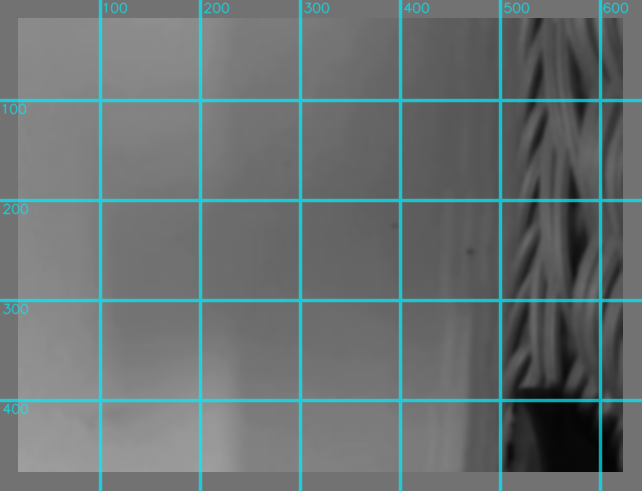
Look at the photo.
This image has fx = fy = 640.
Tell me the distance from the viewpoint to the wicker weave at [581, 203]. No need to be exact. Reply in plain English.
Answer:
About 4 in from the camera.
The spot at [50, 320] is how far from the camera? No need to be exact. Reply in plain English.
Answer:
Somewhere near 5 in.
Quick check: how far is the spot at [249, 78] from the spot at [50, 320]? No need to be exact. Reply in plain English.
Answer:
It comes to 2 in.
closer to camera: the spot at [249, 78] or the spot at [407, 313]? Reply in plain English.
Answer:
Going with the spot at [249, 78].
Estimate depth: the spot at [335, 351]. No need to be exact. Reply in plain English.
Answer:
Somewhere near 6 in.
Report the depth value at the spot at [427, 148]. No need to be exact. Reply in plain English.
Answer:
The spot at [427, 148] sits about 5 in away.
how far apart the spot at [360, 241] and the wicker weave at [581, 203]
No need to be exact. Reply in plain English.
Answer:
I'd say 2 in.
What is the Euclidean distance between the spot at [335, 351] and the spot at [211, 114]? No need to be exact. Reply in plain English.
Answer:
2 in
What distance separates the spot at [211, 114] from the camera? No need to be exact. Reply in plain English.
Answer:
It's roughly 5 in from the lens.
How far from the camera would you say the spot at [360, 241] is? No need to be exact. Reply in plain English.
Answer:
5 in or so.
